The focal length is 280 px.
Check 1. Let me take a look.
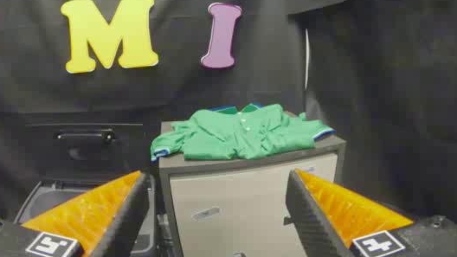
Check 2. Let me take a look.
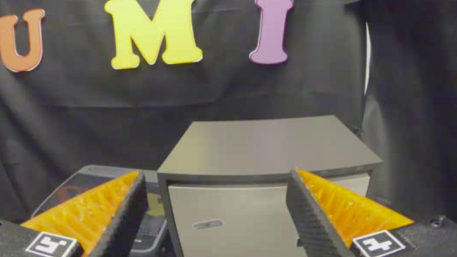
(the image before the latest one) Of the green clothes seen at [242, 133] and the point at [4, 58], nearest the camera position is the green clothes seen at [242, 133].
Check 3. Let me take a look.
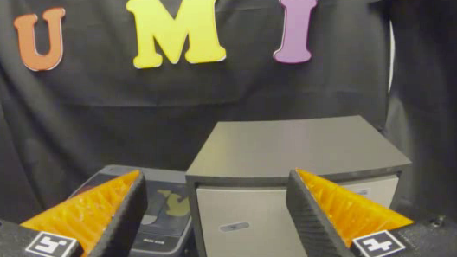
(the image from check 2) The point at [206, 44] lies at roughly 0.88m from the camera.
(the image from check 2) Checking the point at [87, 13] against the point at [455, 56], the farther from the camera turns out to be the point at [87, 13].
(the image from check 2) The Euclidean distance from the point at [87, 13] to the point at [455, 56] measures 1.15m.
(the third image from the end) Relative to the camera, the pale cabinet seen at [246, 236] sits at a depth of 0.61m.
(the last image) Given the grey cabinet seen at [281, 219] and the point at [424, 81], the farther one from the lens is the point at [424, 81].
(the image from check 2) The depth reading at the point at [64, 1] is 0.80m.
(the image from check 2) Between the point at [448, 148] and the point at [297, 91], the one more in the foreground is the point at [448, 148].
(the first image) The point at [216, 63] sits 1.08m from the camera.
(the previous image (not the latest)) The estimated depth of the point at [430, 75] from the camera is 0.59m.
